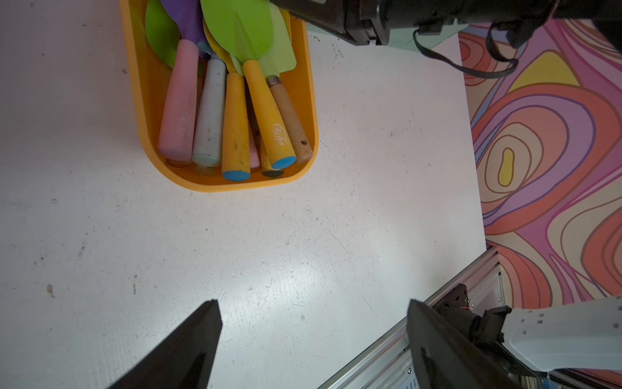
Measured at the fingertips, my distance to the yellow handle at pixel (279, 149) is 0.14 metres.
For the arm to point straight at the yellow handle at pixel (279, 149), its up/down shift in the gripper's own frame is 0.03 metres up.
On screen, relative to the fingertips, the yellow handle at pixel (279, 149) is higher.
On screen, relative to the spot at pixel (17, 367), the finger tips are higher.
